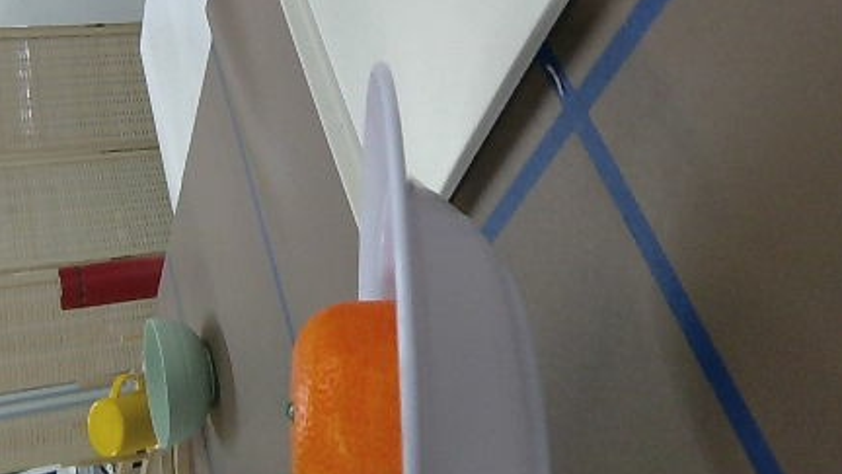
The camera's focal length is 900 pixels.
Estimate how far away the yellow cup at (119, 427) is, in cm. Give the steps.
Actual span ≈ 7.9 cm
Edges: (111, 387), (126, 455)
Span in the image = √((126 − 111)² + (455 − 387)²) = 70 px
Depth = focal length × actual span ÷ span in the image = 900 × 7.9 ÷ 70 = 101.6 cm
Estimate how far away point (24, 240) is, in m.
2.153
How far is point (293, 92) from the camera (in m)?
0.642
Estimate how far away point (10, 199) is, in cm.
220.4
